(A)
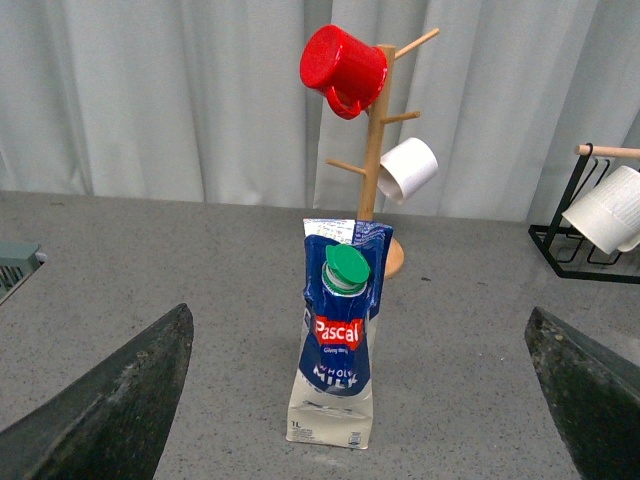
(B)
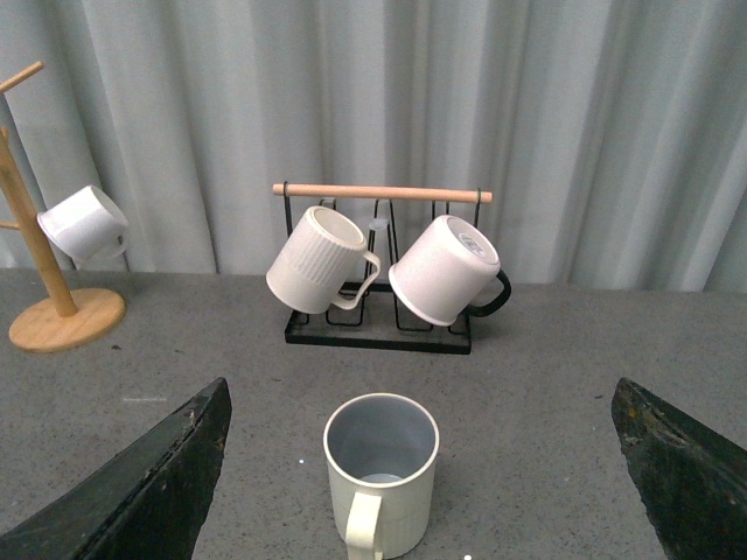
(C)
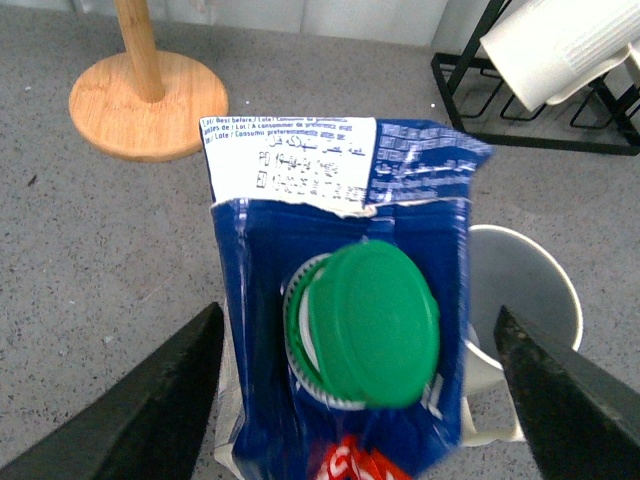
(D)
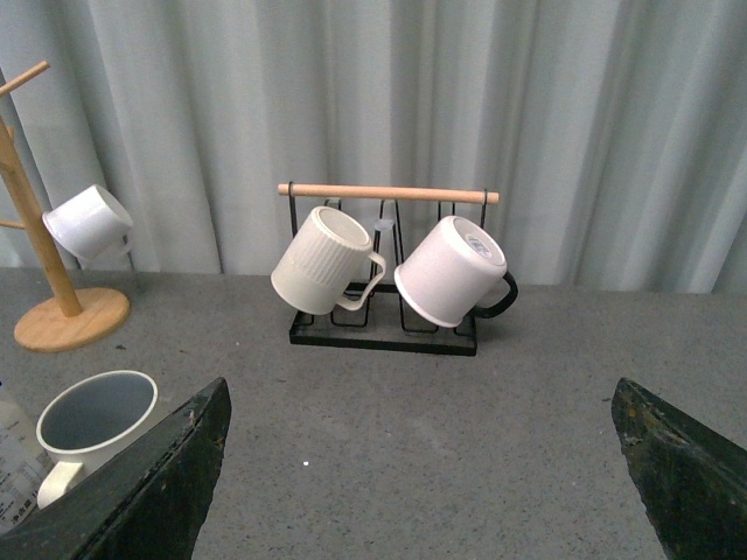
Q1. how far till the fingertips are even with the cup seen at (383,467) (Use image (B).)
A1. Roughly 0.196 metres.

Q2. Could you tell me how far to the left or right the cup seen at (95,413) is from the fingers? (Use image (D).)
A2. Left: 0.237 metres.

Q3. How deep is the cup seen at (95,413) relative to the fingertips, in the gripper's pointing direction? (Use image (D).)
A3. Roughly 0.197 metres.

